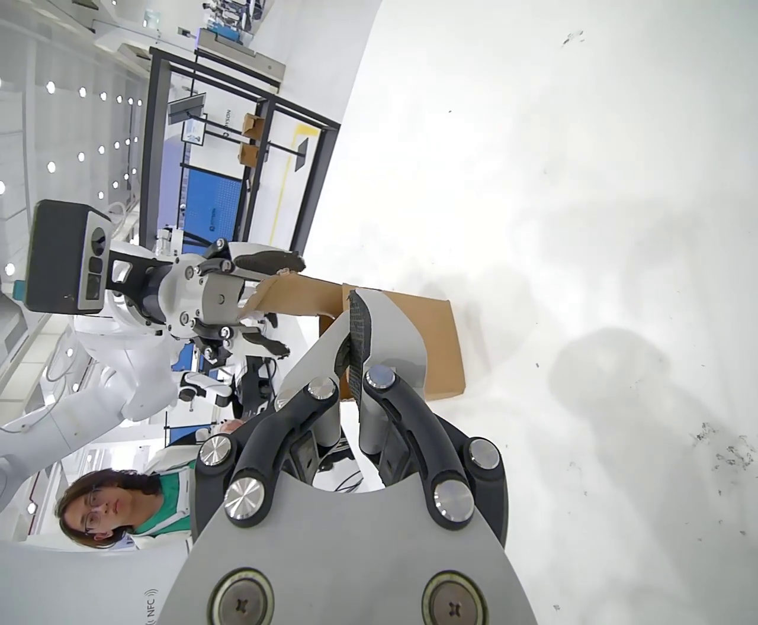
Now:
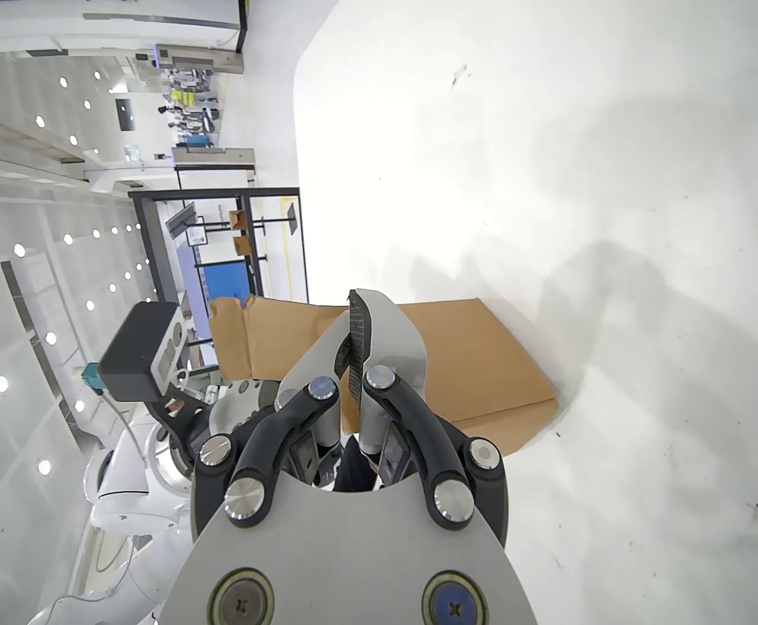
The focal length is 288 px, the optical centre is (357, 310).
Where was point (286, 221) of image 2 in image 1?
[295, 155]
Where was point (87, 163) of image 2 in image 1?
[100, 12]
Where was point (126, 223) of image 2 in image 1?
[118, 93]
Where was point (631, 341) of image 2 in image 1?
[637, 291]
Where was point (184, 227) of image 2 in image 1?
[185, 117]
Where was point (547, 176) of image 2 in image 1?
[618, 145]
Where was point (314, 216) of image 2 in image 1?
[353, 138]
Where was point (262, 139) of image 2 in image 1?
[297, 60]
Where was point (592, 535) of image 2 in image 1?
[540, 452]
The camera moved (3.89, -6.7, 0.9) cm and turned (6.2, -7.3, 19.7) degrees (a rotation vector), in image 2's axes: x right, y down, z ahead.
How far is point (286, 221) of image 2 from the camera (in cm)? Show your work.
Same point in image 1: (295, 155)
Lens distortion: small
With the camera's turn undone = (295, 155) rotated by (-6.2, 7.3, -19.7) degrees = (294, 218)
Parallax in x = 294 - 286 = 8 px, too small to triangulate
Depth by eye ≈ 294.3 cm
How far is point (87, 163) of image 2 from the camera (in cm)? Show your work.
Same point in image 1: (100, 12)
Lens distortion: too large to triangulate
Depth by eye ≈ 436.0 cm
